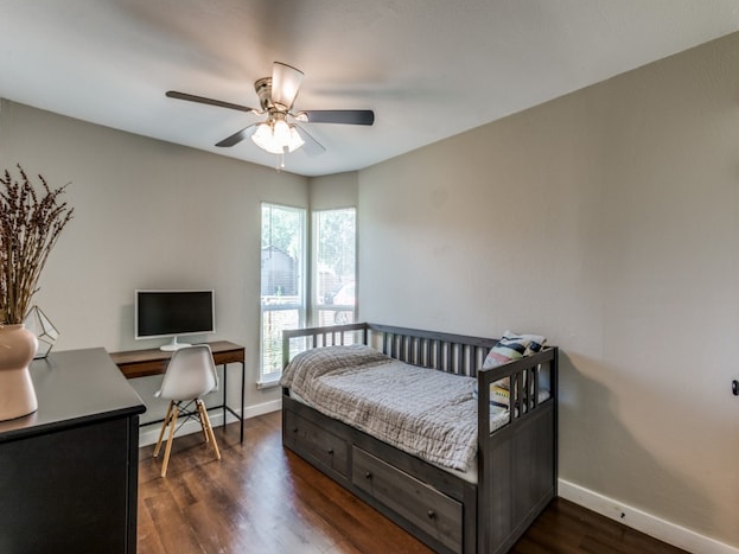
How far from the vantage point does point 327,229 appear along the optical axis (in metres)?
4.13

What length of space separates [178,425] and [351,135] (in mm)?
2935

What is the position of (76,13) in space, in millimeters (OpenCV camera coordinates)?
(-1315, -1182, 1618)

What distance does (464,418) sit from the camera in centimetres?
196

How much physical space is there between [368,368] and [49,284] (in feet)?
8.11

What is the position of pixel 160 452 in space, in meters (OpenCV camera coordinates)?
(-1.70, 1.43, 2.91)

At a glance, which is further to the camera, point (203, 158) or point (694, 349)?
point (203, 158)

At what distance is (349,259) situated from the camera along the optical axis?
3.99 m

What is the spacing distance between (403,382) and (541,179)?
68.4 inches

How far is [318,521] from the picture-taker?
2.07 meters

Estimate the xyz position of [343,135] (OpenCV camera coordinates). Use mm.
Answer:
(-216, -1168, 2975)

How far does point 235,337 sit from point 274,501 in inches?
67.1

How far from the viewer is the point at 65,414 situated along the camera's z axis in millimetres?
1046

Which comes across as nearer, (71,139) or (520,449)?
(520,449)

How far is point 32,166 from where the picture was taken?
8.40 ft

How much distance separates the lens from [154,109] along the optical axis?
2.54 meters

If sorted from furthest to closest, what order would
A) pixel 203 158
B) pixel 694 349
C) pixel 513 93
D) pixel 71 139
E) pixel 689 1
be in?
pixel 203 158
pixel 71 139
pixel 513 93
pixel 694 349
pixel 689 1

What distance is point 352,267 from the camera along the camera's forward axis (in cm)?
396

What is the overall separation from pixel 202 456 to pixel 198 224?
1.99 metres

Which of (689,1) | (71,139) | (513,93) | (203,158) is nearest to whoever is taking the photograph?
(689,1)

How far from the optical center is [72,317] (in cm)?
271

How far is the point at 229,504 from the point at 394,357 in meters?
1.80

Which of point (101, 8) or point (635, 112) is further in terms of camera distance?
point (635, 112)
